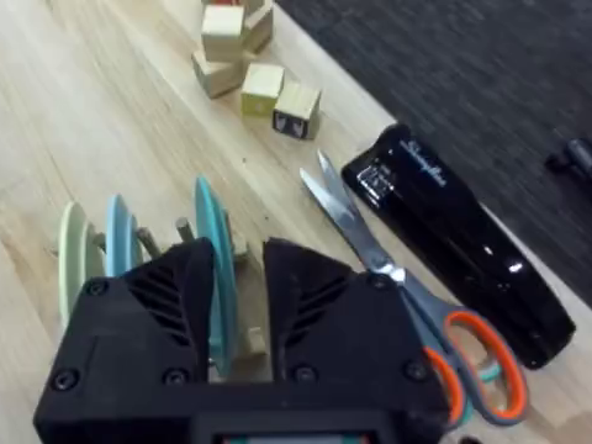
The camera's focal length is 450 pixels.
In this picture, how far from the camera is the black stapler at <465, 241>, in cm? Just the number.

28.3

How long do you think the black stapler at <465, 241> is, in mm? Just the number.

170

